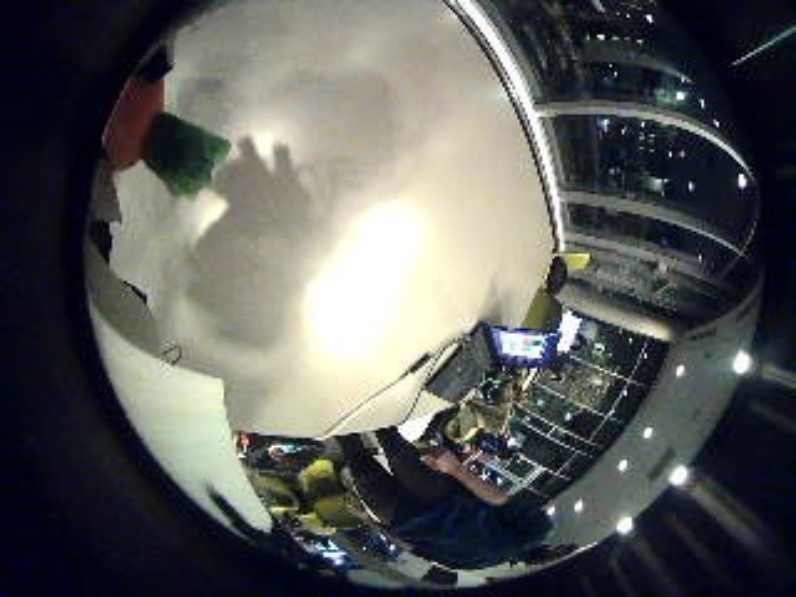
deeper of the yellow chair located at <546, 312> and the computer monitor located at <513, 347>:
the yellow chair
